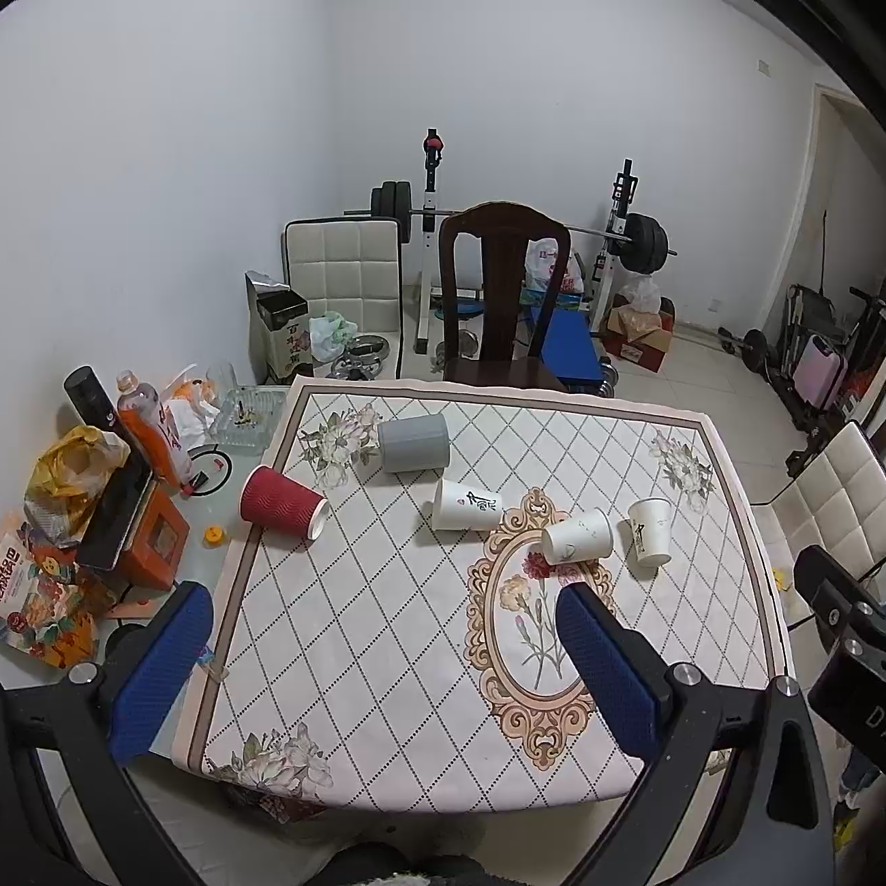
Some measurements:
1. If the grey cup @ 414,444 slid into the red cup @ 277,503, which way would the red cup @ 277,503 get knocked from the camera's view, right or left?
left
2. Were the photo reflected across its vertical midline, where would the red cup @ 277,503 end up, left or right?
right
